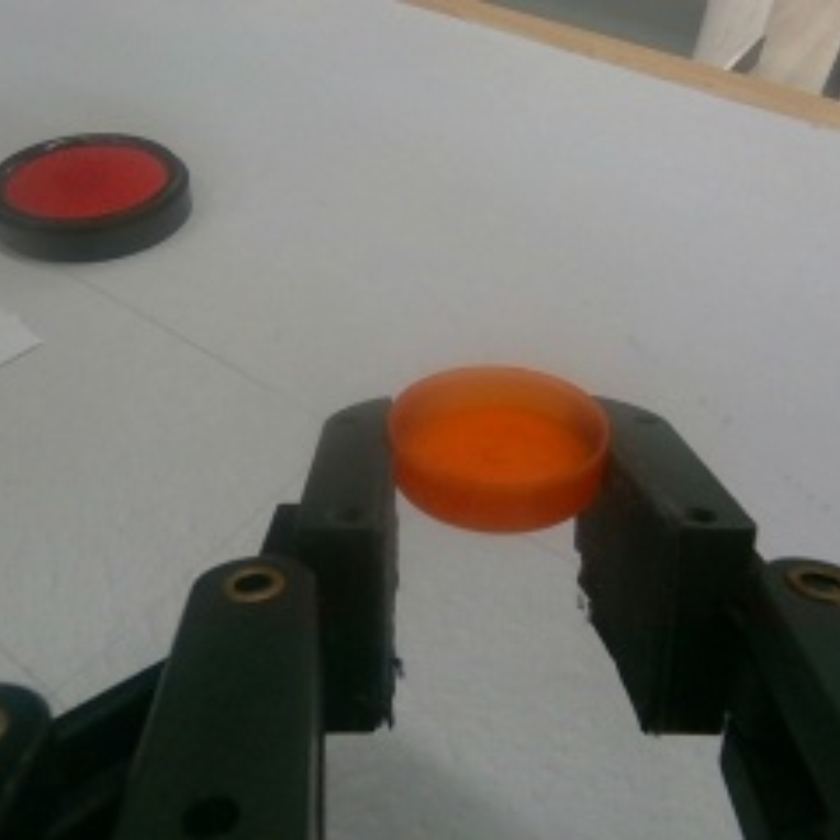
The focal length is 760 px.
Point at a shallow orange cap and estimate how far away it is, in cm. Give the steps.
Location: (498, 428)
Edge pixels: (393, 449), (607, 449)
Size in the image = 607 - 393 = 214 px
Actual size: about 2.3 cm
Depth = focal length * actual size / size in the image = 760 * 2.3 / 214 = 8.2 cm
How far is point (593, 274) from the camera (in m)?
0.263
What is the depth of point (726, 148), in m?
0.336
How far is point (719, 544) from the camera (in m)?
0.069
